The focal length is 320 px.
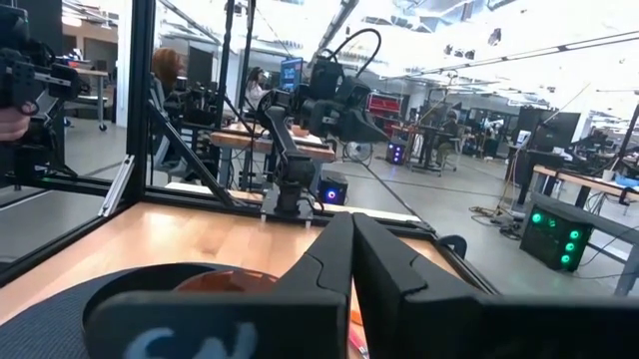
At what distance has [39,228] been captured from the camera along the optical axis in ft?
6.77

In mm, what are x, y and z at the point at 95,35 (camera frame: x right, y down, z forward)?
(-3022, -1921, 4322)

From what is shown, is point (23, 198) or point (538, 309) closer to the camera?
point (538, 309)

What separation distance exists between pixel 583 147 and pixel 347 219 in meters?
4.34

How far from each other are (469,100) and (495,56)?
2.596 feet

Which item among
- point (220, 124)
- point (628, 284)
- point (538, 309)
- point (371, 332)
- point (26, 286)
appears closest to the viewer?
point (538, 309)

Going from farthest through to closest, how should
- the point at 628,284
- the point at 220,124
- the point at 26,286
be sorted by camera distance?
the point at 628,284
the point at 220,124
the point at 26,286

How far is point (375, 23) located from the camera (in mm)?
4582

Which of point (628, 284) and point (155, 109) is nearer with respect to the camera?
point (155, 109)

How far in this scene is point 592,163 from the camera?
3168 millimetres

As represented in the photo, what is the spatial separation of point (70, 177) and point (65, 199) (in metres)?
2.29

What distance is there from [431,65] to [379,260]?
5.35 m

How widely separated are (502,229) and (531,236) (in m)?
0.39

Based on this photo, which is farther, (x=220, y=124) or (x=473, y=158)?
(x=473, y=158)

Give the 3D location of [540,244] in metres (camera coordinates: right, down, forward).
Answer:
(2.061, 0.631, 2.944)

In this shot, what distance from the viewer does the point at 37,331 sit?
13.88 inches

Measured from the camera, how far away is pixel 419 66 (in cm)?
485.7

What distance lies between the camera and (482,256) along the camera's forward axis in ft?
9.04

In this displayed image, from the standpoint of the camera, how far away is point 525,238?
310.9 centimetres

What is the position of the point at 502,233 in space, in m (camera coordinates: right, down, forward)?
(1.978, 0.612, 3.416)

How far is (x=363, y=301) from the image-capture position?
0.278 feet

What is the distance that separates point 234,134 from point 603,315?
213.0 cm

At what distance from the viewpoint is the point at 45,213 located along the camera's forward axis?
7.441ft
